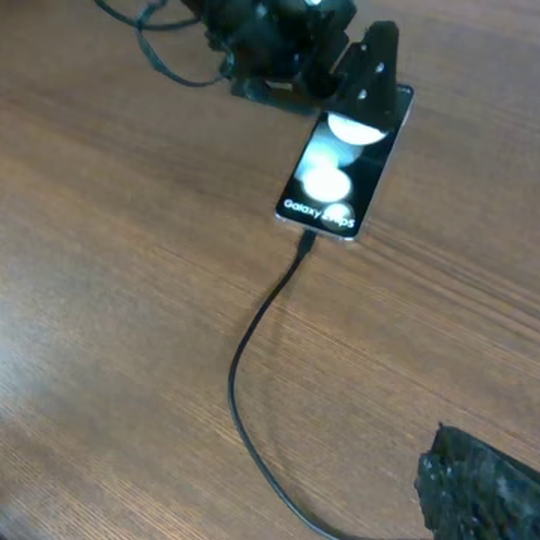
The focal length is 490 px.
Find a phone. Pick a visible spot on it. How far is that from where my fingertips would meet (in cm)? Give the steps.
Where the fingertips would meet: at (197, 447), depth ~ 9.5 cm
Phone: at (327, 197), depth ~ 41.4 cm
Ahead = object depth - fingertip depth = 41.4 - 9.5 = 31.9 cm
Right of the fingertips ~ 11.0 cm
Down from the fingertips ~ -9.5 cm
Distance = sqrt(ahead**2 + right**2 + down**2) = sqrt(31.9**2 + 11.0**2 + (-9.5)**2) = 35.1 cm
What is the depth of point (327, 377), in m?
0.357
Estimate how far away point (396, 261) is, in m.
0.385
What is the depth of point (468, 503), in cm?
8.1
